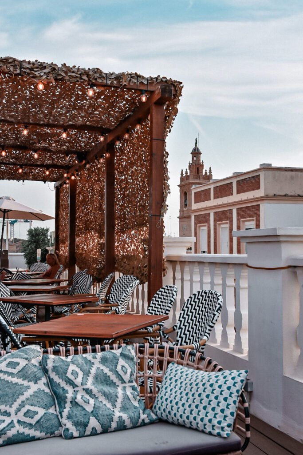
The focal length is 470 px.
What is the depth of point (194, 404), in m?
1.874
